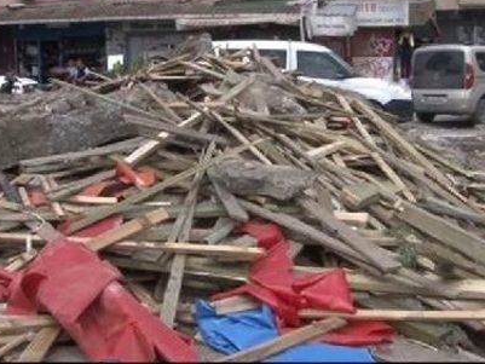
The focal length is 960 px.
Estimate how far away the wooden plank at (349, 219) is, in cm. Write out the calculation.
Opposite edges: (333, 214), (370, 217)
Physical span ~ 24.5 cm
Span in the image = sqrt((370 - 333)**2 + (217 - 214)**2) = 37 px
Distance from the camera = focal length * physical span / span in the image = 960 * 24.5 / 37 = 635.7 cm
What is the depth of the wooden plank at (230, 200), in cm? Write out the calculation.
Opposite edges: (210, 178), (244, 222)
Physical span ~ 36.4 cm
Span in the image = sqrt((244 - 210)**2 + (222 - 178)**2) = 56 px
Distance from the camera = focal length * physical span / span in the image = 960 * 36.4 / 56 = 624.0 cm
